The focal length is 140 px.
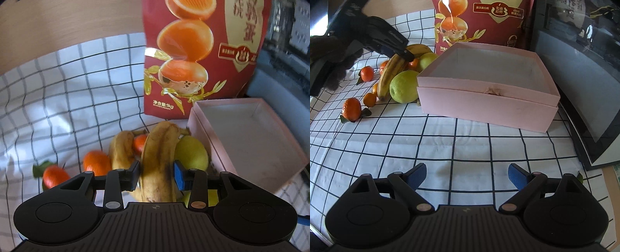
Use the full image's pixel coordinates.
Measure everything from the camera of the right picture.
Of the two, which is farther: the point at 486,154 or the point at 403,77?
the point at 403,77

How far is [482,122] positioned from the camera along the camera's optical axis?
209 millimetres

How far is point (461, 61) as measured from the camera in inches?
12.80

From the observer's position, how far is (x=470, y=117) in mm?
207

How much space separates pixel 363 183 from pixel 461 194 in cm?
9.8

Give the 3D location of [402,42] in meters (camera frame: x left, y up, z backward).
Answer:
(0.098, 0.134, -0.173)

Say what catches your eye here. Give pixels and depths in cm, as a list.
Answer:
- dark framed screen [581,87]: 16.5 cm
- pink box [484,105]: 18.6 cm

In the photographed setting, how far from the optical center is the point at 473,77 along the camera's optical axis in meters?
0.296

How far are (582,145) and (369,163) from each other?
295 mm

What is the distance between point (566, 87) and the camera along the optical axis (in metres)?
0.207

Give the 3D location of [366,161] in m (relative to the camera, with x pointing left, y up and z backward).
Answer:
(0.138, -0.041, -0.161)

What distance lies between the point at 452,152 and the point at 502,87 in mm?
100

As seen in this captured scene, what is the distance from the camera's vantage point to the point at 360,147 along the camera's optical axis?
17.6 centimetres

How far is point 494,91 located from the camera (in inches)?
6.68

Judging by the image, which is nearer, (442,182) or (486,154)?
(442,182)

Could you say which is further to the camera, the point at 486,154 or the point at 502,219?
the point at 486,154

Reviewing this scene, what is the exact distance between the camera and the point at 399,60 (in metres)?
0.232

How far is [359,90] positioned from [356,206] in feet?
1.232
